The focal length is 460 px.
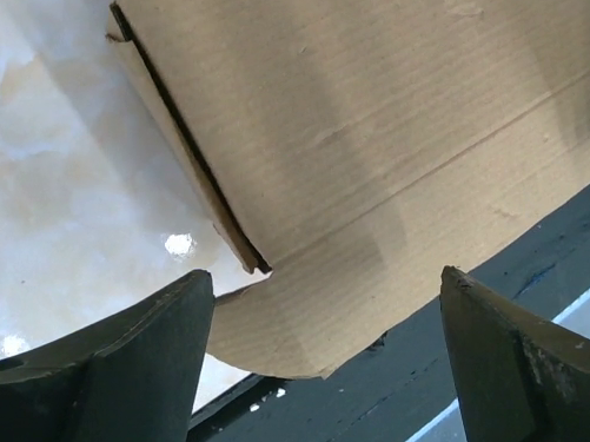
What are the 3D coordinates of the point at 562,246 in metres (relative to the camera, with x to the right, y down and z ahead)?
(0.204, 0.020, 0.338)

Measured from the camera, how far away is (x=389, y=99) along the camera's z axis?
15.3 centimetres

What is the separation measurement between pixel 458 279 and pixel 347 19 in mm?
88

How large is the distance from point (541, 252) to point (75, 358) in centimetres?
33.3

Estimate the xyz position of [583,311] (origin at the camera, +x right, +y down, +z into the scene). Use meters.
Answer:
(0.251, 0.079, 0.384)

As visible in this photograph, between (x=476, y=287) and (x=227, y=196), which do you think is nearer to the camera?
(x=476, y=287)

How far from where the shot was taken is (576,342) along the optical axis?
83 millimetres

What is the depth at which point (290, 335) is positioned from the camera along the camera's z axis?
16.0 centimetres

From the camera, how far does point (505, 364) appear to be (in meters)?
0.090

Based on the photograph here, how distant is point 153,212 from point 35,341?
74 millimetres

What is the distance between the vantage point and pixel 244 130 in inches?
5.55

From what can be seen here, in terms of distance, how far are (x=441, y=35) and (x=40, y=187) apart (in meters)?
0.159

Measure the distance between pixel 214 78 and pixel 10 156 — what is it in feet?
0.303

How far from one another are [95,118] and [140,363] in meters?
0.120

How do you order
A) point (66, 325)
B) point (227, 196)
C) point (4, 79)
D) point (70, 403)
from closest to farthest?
point (70, 403) < point (227, 196) < point (4, 79) < point (66, 325)

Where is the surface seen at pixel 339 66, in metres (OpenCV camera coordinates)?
(0.014, -0.049, 0.147)

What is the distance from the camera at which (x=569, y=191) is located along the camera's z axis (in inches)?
7.58

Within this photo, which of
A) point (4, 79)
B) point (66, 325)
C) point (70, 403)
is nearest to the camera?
point (70, 403)

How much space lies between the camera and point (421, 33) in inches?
6.05

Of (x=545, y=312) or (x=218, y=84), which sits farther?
(x=545, y=312)

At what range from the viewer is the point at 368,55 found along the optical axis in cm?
14.9

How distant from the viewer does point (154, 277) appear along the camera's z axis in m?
0.215

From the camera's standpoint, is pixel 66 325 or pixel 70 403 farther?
pixel 66 325
